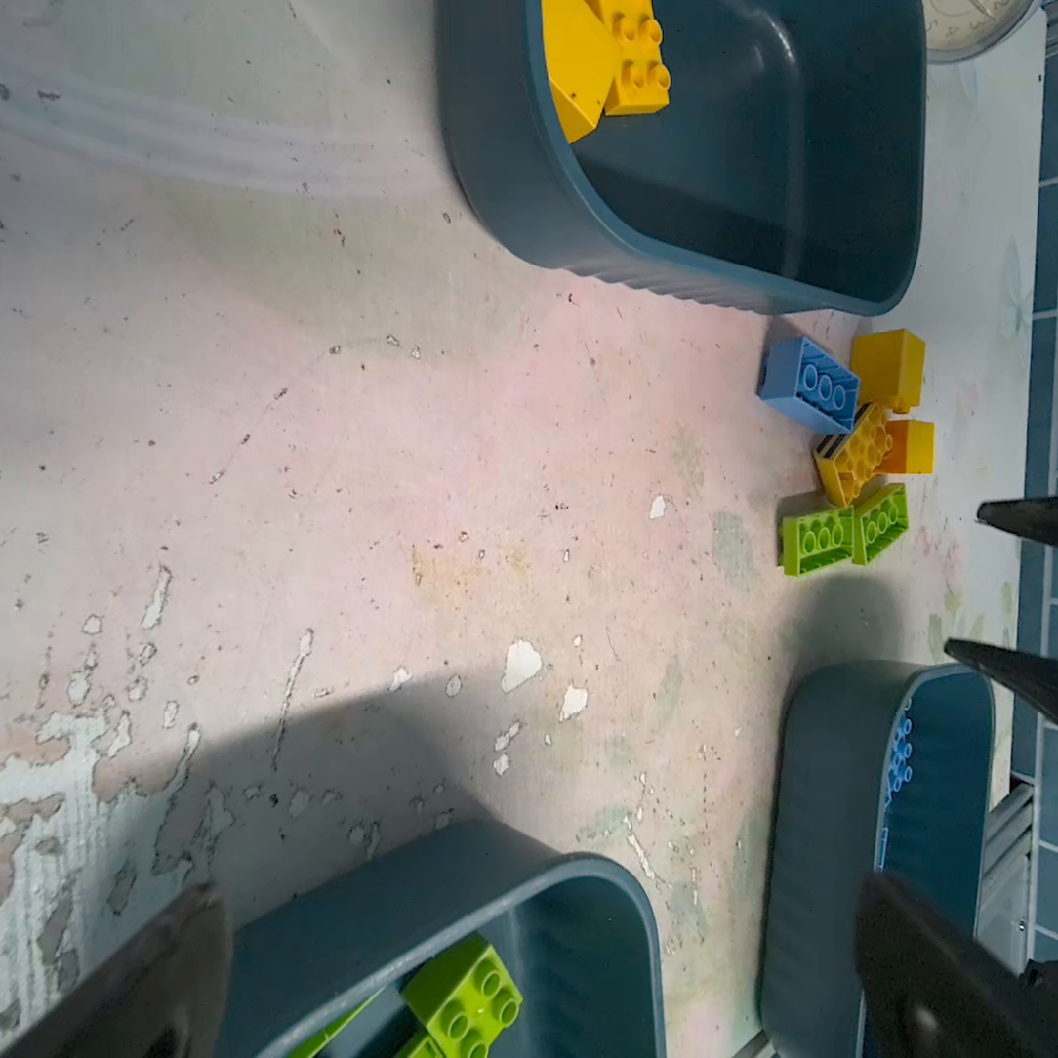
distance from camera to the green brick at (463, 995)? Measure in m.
Around 0.235 metres.
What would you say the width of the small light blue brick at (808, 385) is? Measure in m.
I'd put it at 0.044 metres.
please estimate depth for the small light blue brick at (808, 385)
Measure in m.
That's 0.359 metres.
